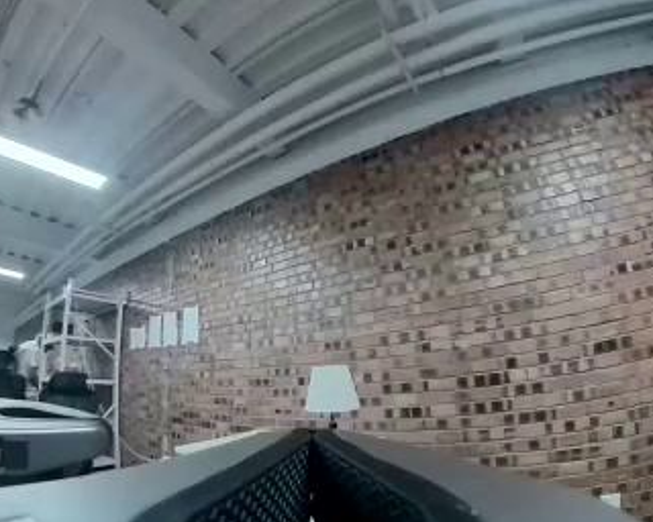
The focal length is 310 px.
Report the depth value at pixel column 294, row 412. (Unit: metres) Leave out the unit.
1.63
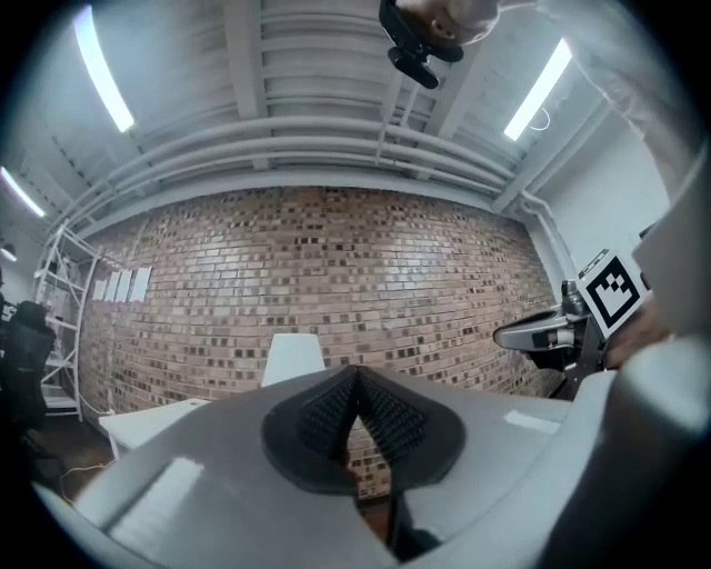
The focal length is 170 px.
Report the depth value at pixel column 433, row 272. (Unit: metres) Leave out the unit.
1.19
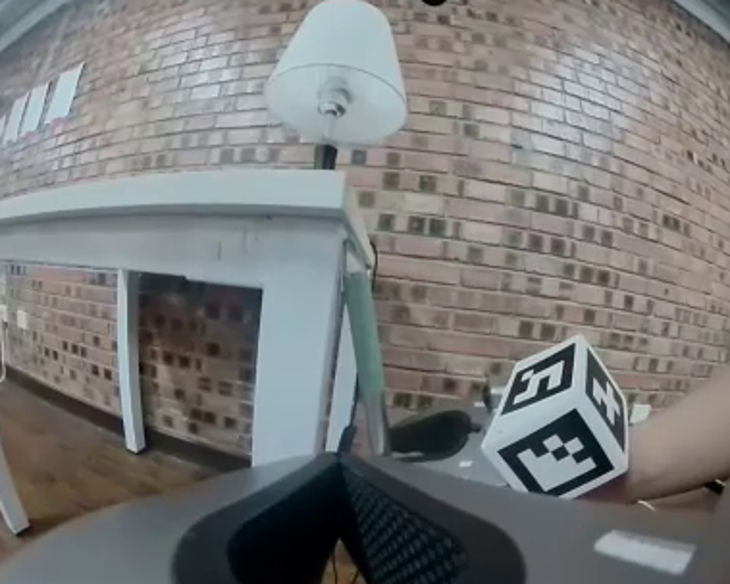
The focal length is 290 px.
Report the depth value at pixel column 130, row 384. (Unit: metres) Leave out the unit.
0.75
